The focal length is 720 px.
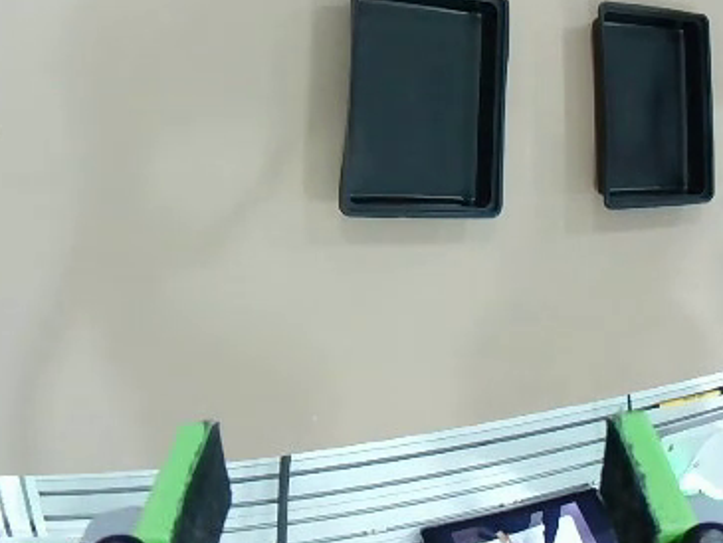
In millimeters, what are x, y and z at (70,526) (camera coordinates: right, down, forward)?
(-313, 275, 691)

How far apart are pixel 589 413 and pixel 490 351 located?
0.939 ft

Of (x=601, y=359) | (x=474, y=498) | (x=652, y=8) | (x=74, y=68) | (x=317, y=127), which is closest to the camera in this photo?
(x=74, y=68)

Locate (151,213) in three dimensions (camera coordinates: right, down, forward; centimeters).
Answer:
(-16.2, -4.3, 53.4)

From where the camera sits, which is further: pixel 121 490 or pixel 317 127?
pixel 121 490

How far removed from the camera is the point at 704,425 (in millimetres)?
901

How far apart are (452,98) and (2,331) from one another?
41.5cm

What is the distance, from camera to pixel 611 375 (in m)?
0.680

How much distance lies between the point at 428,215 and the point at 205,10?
9.44 inches

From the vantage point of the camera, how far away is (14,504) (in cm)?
66.8

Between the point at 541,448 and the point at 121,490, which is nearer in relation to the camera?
the point at 121,490

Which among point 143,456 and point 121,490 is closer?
point 143,456

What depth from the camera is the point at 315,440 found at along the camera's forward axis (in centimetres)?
60.2

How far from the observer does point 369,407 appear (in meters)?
0.611

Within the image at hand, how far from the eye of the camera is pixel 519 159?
0.614m

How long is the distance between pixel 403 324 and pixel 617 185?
0.806 ft

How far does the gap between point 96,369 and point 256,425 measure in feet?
0.458

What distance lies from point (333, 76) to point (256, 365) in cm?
24.2

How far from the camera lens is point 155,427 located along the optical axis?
0.561 meters

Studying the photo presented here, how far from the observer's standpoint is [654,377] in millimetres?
698

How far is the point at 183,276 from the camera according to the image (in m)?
0.548

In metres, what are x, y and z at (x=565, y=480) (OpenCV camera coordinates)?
(0.253, 0.267, 0.852)

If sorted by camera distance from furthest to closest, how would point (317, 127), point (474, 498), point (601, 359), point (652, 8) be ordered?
point (474, 498) > point (601, 359) > point (652, 8) > point (317, 127)
